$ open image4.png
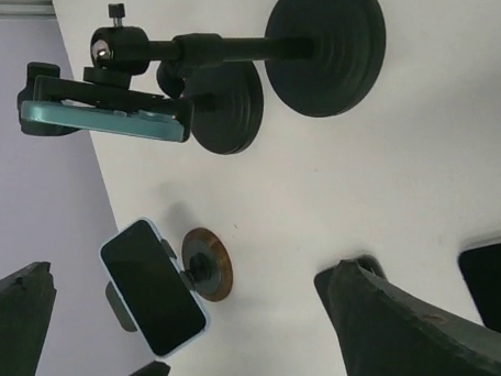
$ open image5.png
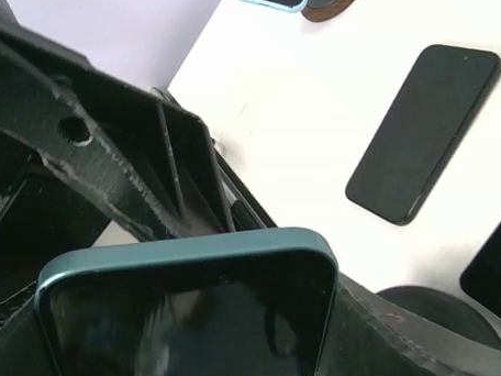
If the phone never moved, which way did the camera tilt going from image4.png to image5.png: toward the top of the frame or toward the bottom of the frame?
toward the bottom of the frame

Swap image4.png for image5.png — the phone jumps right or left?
right

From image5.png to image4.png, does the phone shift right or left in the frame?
left

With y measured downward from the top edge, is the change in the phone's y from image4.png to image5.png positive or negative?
negative

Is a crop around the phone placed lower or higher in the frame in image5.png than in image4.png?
higher

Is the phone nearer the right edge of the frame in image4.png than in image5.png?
no

